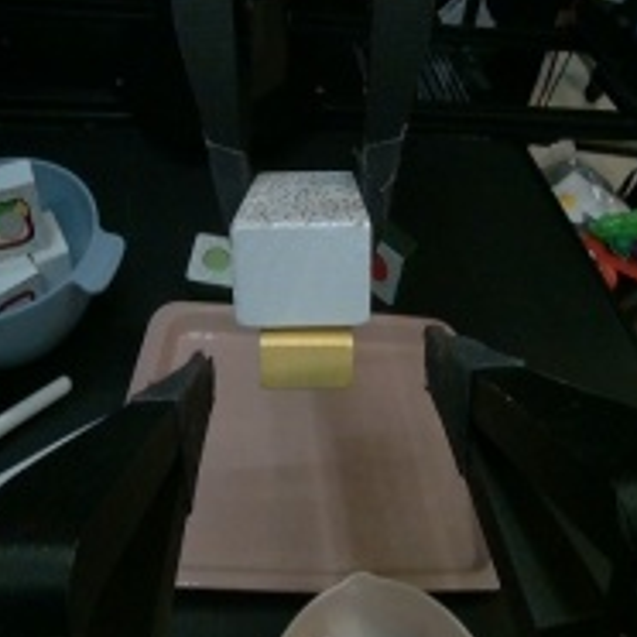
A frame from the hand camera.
The surface at column 289, row 577 closer than 20 inches to the lens?
yes
depth from camera for the surface at column 101, row 340
Report lengths in inches.
14.5
Note to self: check how much farther the surface at column 83, row 5 is from the camera than the surface at column 49, row 601. Report lengths in inches.
22.2
